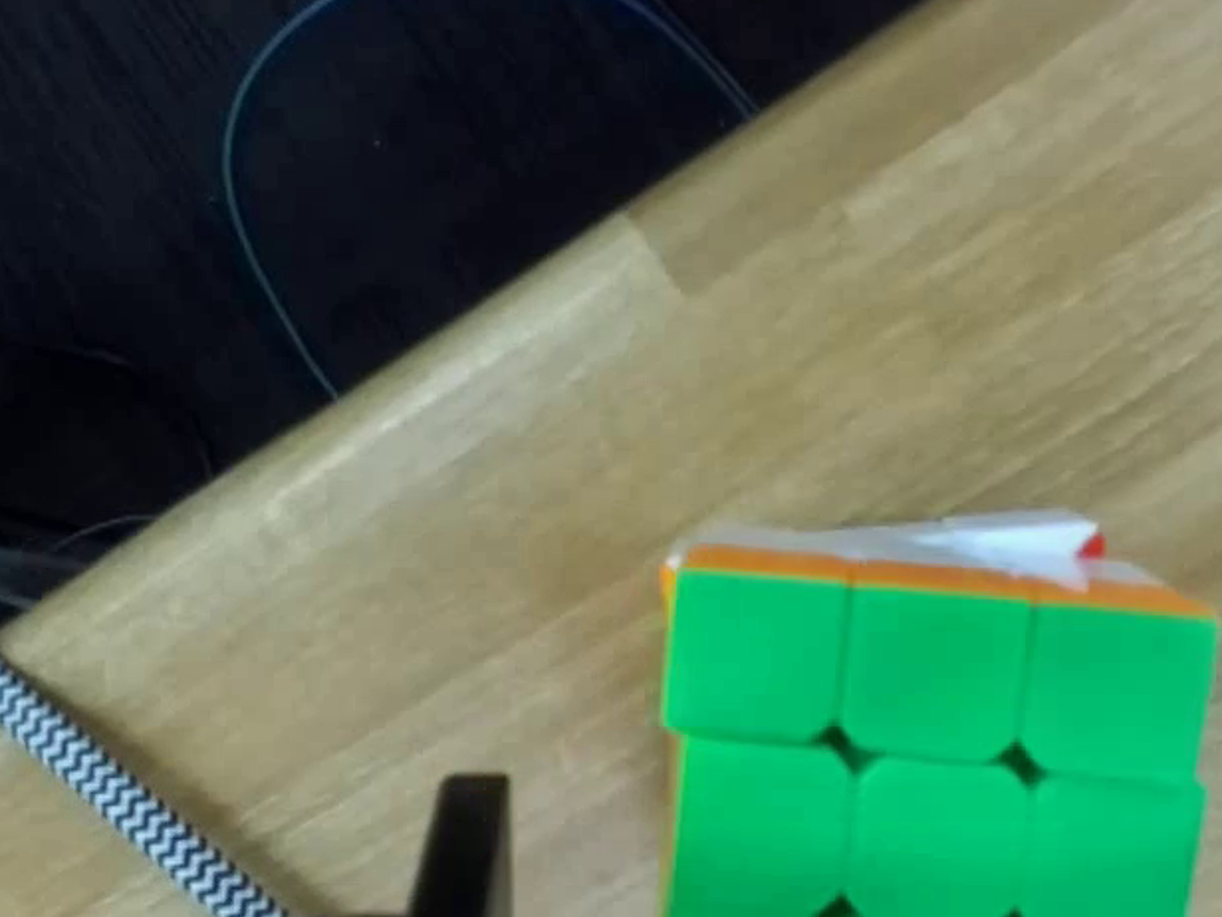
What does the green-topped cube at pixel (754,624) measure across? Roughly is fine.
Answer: 0.02m
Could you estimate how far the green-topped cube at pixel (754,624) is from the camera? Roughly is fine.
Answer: 0.15m
